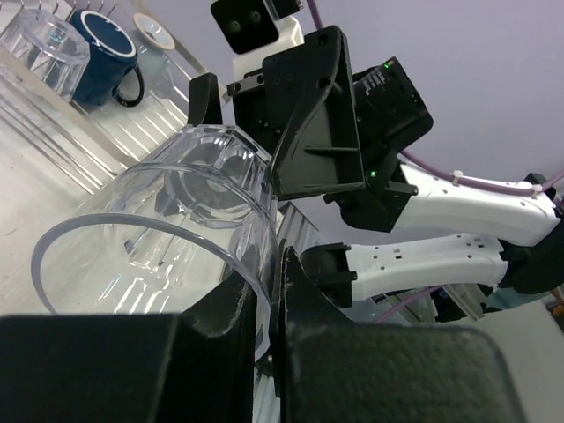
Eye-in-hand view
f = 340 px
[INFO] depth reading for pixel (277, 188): 15.9 cm
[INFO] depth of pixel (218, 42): 62.8 cm
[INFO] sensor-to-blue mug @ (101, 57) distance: 41.0 cm
